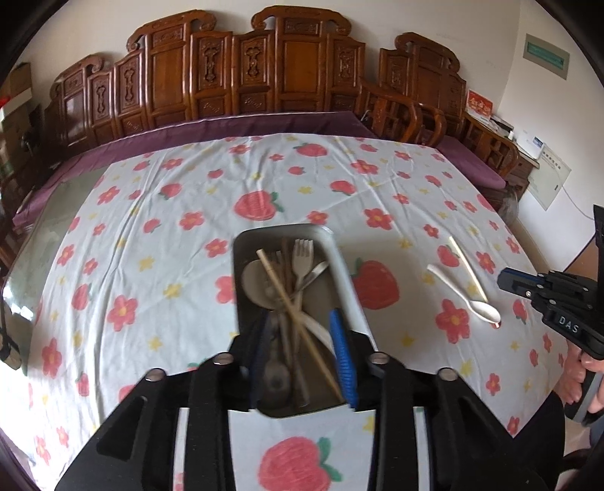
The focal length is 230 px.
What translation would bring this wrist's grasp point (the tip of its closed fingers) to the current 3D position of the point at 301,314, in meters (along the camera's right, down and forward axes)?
(0.000, 0.027, 0.114)

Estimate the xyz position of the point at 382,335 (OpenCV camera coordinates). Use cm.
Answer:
(9.9, 9.5, 26.0)

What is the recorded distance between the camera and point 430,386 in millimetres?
65

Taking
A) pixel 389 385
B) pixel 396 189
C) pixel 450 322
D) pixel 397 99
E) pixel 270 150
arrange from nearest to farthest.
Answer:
1. pixel 389 385
2. pixel 450 322
3. pixel 396 189
4. pixel 270 150
5. pixel 397 99

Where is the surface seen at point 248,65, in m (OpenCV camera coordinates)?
(-0.267, -0.965, 0.850)

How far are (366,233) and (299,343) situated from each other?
0.207 meters

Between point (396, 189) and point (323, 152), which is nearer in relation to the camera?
point (396, 189)

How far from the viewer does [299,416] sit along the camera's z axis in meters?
0.197

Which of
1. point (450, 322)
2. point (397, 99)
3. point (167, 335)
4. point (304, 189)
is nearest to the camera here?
point (167, 335)

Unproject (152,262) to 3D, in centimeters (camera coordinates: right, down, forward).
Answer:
(-22.3, 0.8, 29.6)

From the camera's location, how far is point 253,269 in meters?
0.263

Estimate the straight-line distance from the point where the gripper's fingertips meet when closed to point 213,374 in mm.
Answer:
70

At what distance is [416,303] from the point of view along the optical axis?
0.290 m

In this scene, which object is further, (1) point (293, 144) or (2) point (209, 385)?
(1) point (293, 144)

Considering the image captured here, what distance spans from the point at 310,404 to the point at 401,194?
42.4 cm

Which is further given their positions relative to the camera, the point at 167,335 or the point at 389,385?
the point at 167,335

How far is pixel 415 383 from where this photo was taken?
67 mm

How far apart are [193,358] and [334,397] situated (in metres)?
0.161

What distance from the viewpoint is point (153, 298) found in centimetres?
26.2

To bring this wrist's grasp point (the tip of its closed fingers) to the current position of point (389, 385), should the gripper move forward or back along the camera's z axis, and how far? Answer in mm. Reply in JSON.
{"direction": "back", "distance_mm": 68}

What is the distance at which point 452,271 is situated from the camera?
1.082 ft

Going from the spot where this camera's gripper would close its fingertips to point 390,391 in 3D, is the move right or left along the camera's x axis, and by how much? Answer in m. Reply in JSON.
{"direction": "right", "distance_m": 0.028}

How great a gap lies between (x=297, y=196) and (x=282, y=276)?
18.5 cm

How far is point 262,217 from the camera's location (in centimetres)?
36.7

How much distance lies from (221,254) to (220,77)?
3.591ft

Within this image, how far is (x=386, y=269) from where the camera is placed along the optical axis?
12.67 inches

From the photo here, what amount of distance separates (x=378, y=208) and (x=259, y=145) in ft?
1.101
